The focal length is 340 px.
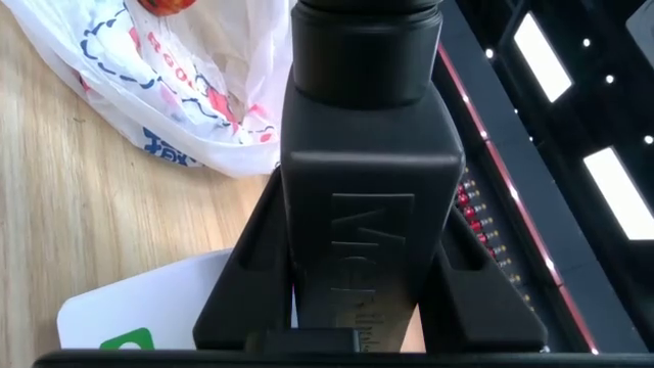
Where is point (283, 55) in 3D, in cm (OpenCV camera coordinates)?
(-4.4, -14.2, 36.4)

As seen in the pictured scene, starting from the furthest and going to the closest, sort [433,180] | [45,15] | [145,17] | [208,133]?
[145,17]
[208,133]
[45,15]
[433,180]

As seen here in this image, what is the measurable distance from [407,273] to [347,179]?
33mm

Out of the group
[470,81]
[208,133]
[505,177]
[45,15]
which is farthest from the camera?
[470,81]

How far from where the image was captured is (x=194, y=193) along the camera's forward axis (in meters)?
0.227

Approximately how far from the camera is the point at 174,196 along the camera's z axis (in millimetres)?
203

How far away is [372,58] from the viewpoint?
6.1 centimetres

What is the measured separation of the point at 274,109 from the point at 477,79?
2.139 meters

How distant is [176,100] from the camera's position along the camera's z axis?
17.1 centimetres

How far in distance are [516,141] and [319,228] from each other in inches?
90.13

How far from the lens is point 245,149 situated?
235 millimetres

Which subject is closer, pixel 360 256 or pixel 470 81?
pixel 360 256

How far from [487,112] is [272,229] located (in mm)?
2269

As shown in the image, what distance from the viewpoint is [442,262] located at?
8.0cm

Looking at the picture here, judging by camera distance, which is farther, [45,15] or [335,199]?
[45,15]

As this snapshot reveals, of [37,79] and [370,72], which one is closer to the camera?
[370,72]

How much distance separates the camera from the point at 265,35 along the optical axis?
1.166ft

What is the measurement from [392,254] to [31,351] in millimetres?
116

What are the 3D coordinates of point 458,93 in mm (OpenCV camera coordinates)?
(774, -538, 1930)

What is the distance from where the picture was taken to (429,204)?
0.212 ft

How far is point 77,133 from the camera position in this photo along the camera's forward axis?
0.152 m

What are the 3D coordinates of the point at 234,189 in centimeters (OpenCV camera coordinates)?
(-7.8, 0.3, 29.2)
